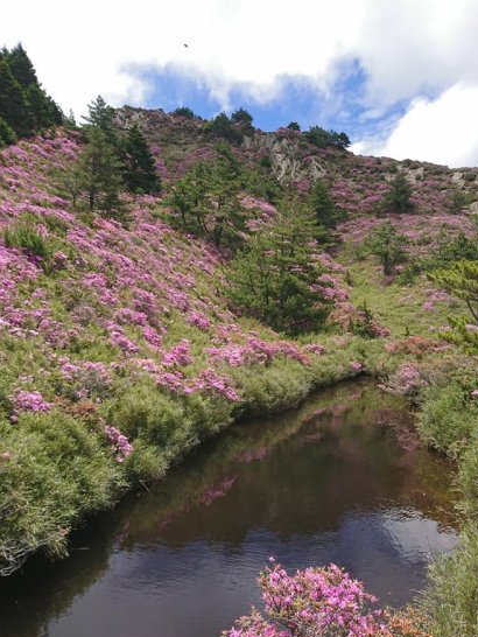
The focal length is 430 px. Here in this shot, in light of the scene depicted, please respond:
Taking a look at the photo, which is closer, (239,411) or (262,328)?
(239,411)

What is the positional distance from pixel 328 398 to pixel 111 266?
587 inches

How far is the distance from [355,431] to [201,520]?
10736mm

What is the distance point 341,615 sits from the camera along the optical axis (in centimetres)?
570

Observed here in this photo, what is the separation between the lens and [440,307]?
1465 inches

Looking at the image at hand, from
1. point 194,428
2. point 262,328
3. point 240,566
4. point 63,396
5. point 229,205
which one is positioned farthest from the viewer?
point 229,205

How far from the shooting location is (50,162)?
122ft

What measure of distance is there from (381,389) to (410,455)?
1026cm

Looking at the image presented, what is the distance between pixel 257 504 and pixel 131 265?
17553 mm

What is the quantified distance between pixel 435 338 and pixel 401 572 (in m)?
21.4

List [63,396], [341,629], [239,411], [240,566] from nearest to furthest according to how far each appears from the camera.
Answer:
[341,629] < [240,566] < [63,396] < [239,411]

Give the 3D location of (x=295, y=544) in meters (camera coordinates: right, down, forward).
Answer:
(1.46, 5.81, 10.96)

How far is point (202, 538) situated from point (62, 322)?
34.3ft

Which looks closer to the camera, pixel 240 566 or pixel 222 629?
pixel 222 629

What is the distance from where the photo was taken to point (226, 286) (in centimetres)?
3462

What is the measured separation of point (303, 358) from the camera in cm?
2699

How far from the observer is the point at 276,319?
33.1 metres

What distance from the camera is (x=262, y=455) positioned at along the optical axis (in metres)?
17.1

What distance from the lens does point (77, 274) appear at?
21.7 metres

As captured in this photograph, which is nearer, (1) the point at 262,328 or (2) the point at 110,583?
(2) the point at 110,583

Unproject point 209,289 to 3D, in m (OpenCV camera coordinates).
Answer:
(-2.23, -2.14, 32.68)

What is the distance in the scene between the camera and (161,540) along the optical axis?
11013 mm

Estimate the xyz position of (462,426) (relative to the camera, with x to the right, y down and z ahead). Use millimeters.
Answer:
(8246, 3984, 15782)
